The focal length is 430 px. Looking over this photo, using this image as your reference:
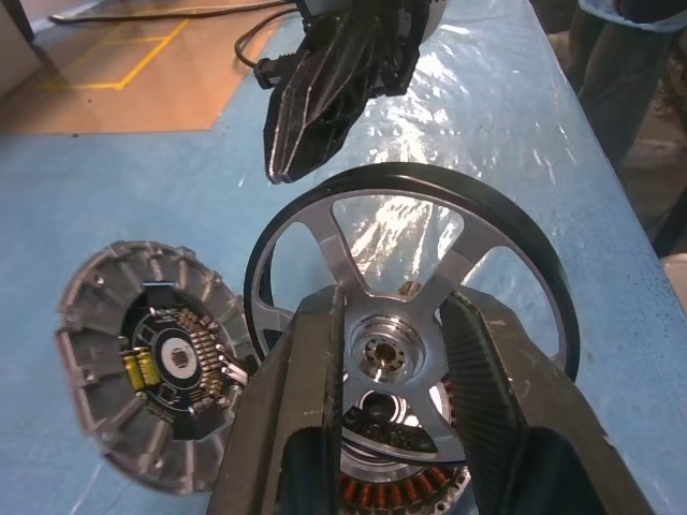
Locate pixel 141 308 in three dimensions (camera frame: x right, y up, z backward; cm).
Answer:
(-7.3, -1.7, -15.0)

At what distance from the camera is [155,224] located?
32.6cm

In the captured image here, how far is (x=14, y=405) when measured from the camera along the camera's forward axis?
237 millimetres

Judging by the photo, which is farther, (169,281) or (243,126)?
(243,126)

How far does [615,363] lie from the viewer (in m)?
0.210

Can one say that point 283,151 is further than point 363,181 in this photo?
Yes

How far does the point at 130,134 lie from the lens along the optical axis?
423mm

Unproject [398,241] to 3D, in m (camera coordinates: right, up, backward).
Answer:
(0.036, 0.013, -0.284)

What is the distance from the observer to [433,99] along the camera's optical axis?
407 millimetres

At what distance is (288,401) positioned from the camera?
6.3cm

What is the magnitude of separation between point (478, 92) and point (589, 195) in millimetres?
168

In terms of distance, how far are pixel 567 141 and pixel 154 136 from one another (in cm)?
37.6

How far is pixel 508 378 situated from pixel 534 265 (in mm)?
38

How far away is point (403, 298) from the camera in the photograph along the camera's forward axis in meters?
0.105

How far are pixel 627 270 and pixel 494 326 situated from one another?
22.1cm

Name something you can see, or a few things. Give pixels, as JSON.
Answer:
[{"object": "spoked rotor", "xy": [346, 244]}]

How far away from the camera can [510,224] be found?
91 mm

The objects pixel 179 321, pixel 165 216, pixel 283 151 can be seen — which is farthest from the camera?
pixel 165 216
